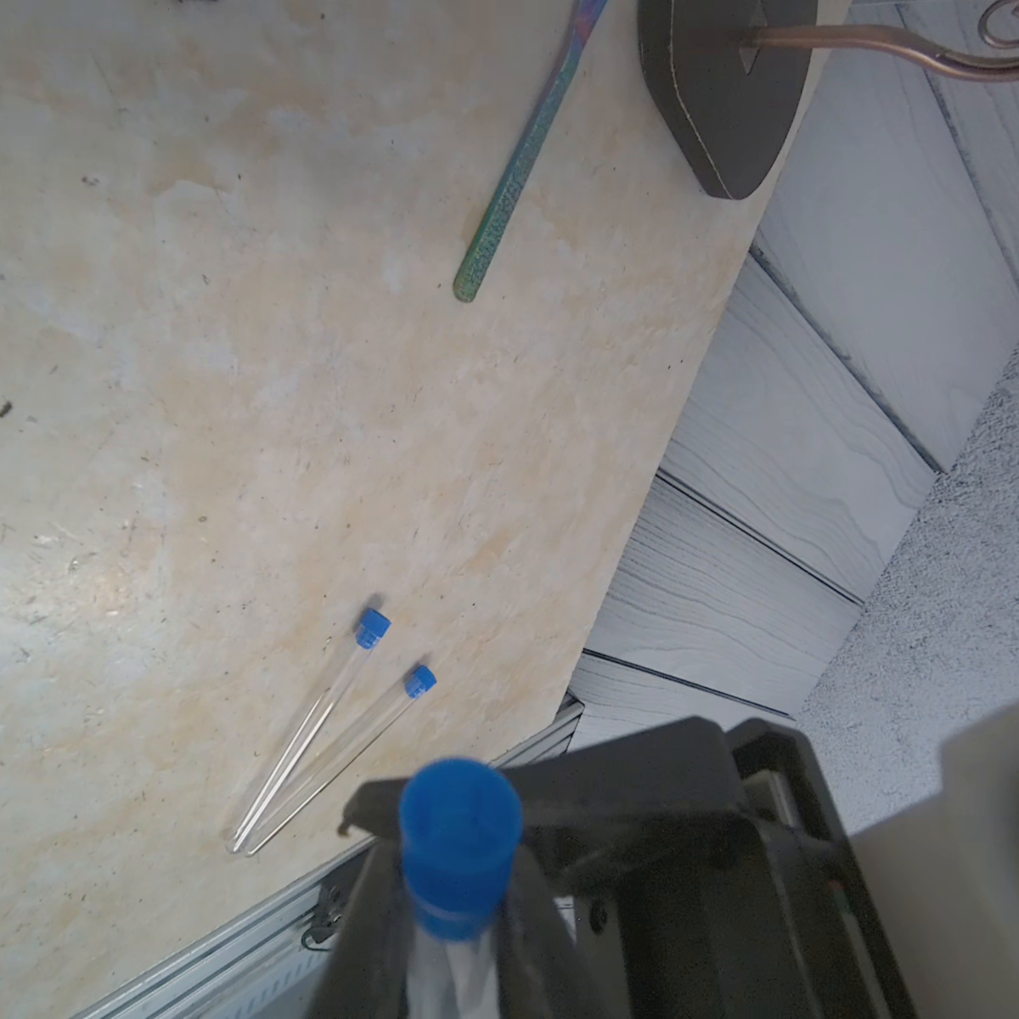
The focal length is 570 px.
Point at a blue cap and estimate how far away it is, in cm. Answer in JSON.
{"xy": [452, 900], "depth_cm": 7.3}
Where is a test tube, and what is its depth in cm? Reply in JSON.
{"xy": [367, 727], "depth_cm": 40.4}
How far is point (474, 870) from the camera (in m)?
0.07
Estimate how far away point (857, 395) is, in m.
0.53
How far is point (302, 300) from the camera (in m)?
0.23
